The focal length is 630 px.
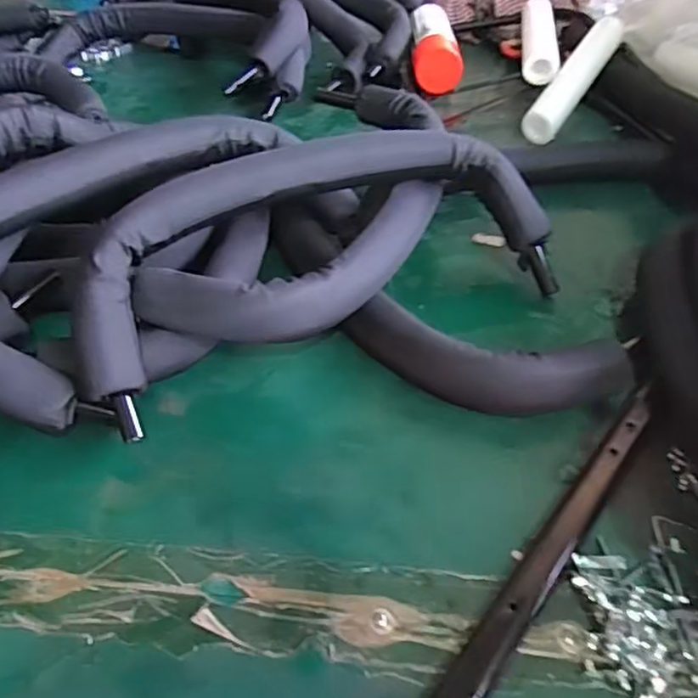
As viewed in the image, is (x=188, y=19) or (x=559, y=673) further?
(x=188, y=19)

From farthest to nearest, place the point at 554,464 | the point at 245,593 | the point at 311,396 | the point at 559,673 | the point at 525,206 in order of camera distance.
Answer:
the point at 525,206 > the point at 311,396 > the point at 554,464 > the point at 245,593 > the point at 559,673

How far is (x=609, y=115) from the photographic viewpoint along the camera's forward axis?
2.748 ft

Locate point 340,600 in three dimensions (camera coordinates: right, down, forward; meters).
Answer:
(-0.005, 0.152, 0.382)

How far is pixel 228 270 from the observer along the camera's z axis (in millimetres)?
564

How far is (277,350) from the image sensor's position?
536 mm

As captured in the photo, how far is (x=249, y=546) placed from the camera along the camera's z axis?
41.2 centimetres

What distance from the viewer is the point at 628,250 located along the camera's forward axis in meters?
0.631

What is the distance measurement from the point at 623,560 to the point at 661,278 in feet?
0.786

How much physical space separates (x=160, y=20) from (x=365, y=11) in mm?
326

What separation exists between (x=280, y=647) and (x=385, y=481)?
13.2cm

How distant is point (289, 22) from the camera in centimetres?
85.8

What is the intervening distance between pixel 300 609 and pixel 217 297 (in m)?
0.220

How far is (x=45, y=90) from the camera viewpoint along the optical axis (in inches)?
31.17

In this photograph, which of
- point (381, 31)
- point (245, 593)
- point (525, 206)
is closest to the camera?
point (245, 593)

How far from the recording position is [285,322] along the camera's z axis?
1.557 feet

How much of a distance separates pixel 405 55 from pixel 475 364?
0.652 meters

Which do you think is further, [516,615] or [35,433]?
[35,433]

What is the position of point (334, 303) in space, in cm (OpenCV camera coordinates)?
(-1.1, -3.5, 48.8)

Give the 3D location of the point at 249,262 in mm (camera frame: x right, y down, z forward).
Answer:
(-91, -79, 577)

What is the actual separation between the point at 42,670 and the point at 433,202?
18.73 inches

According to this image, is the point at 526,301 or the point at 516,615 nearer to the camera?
the point at 516,615

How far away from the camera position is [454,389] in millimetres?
481
